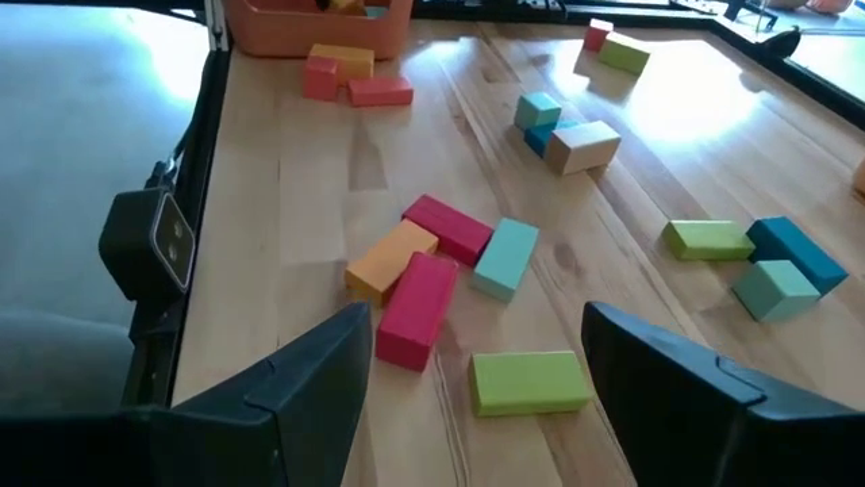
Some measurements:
- For an arm entering from the left edge of the camera's view, which of the blue block located at x=781, y=242 or the tan block located at x=584, y=144 is first in line?
- The tan block
- After rotating the image 180 degrees, does the tan block located at x=584, y=144 appear to the left of the blue block located at x=781, y=242?
- No
- If the image gets a direction arrow showing which way the gripper must move to reach the orange block located at x=373, y=271, does it point right or left?
- Left
- Seen from the wrist camera, if the gripper carried a box over to the orange block located at x=373, y=271, which way would the gripper move, left or right?
- Left
- With image rows numbered from the top starting at zero, is the row number of the red block located at x=407, y=336 larger than that of the tan block located at x=584, y=144?
- Yes
